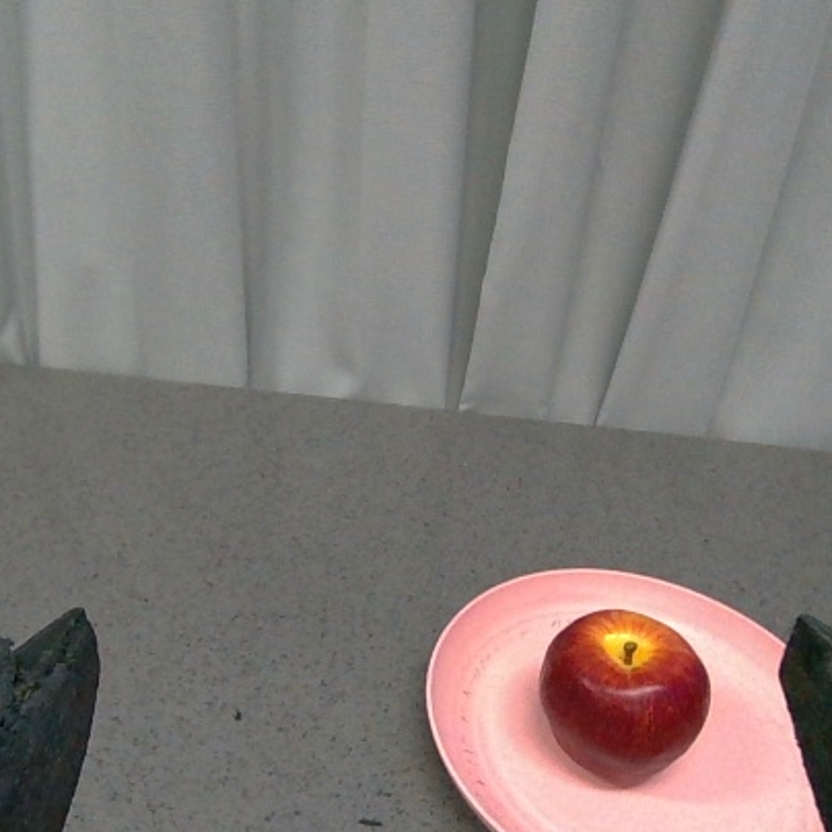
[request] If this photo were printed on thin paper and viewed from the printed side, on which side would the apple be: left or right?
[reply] Right
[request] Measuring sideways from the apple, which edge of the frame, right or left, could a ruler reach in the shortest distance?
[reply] Right
